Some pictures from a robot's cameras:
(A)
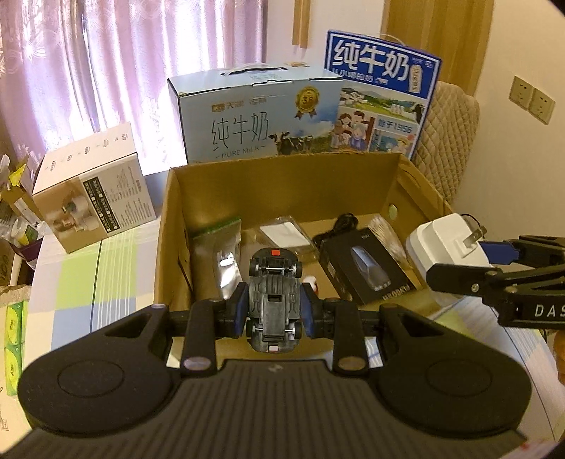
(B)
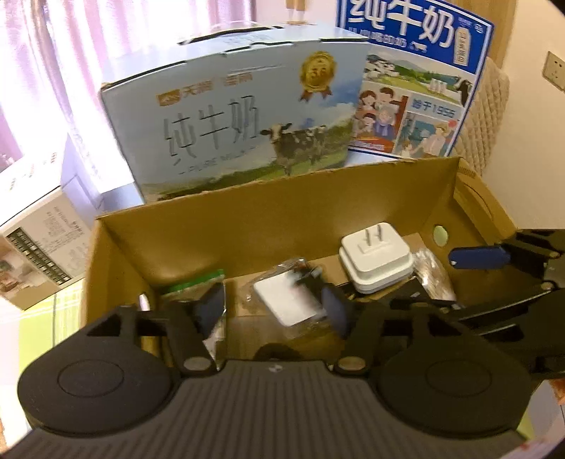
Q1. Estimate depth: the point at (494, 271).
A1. roughly 0.182 meters

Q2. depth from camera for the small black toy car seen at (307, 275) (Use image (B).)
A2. roughly 0.235 meters

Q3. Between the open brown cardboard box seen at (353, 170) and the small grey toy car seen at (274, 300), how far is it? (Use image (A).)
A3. roughly 0.273 meters

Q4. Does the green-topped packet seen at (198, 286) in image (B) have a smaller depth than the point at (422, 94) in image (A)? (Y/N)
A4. Y

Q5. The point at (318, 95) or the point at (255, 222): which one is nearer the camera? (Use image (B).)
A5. the point at (255, 222)

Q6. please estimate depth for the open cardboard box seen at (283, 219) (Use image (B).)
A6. roughly 0.213 meters

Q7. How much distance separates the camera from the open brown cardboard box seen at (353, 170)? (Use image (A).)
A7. roughly 0.359 meters

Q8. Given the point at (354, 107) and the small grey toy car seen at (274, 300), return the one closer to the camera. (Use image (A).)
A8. the small grey toy car seen at (274, 300)

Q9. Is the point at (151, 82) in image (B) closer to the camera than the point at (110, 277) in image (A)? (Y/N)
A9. Y

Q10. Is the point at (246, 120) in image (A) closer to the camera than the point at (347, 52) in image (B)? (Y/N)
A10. N

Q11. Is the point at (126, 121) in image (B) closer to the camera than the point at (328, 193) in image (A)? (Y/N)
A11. Y

